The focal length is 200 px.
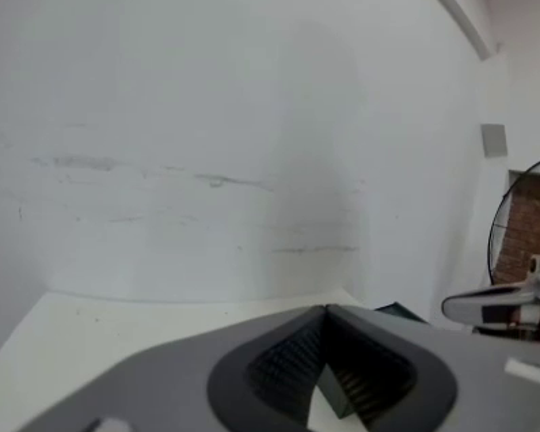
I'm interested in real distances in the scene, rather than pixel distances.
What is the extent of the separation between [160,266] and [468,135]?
1.358 meters

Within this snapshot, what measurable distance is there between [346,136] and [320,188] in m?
0.158

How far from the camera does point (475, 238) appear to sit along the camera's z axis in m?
0.894

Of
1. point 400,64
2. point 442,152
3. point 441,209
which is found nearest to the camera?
point 400,64

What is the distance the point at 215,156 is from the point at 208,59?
8.02 inches

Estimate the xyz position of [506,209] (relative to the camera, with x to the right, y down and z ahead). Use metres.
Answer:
(1.449, -0.025, 0.748)

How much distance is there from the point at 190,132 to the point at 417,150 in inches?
27.73

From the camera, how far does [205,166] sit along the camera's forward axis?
1.347 ft

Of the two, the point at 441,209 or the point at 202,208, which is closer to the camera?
the point at 202,208

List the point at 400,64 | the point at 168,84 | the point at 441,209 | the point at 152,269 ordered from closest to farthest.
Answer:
the point at 168,84
the point at 152,269
the point at 400,64
the point at 441,209

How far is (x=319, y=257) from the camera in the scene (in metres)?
0.542

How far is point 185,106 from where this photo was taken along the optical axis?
37.2 cm

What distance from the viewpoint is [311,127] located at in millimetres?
454

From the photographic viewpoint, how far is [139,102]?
13.55 inches

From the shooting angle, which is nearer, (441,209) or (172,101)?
(172,101)

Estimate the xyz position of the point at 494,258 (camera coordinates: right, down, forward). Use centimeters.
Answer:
(140.1, 30.0, 80.8)

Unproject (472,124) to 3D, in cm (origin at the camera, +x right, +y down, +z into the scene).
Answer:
(104.6, -49.6, 68.8)

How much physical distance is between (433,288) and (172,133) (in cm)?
126.2

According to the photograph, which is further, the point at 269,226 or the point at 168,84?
the point at 269,226

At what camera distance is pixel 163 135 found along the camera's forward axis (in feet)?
1.226

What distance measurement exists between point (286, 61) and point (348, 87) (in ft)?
0.582

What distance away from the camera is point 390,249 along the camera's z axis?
0.635 m

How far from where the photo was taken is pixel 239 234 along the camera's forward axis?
0.461 metres
